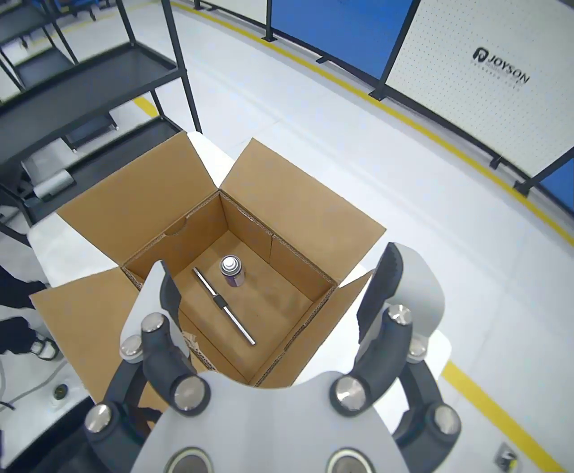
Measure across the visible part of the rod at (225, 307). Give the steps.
True size: about 21.8 cm
Endpoints: (193, 268), (255, 344)
Size in pixels = sqrt((255 - 193)^2 + (344 - 268)^2) = 98 px
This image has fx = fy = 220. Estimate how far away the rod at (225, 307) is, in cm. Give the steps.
Depth = focal length * true size / size in pixels = 220 * 21.8 / 98 = 48.9 cm
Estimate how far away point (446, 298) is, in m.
1.17
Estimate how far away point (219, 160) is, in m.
0.69
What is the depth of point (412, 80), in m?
1.74
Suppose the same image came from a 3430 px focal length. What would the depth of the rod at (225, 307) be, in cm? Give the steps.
Depth = focal length * true size / size in pixels = 3430 * 21.8 / 98 = 763.0 cm
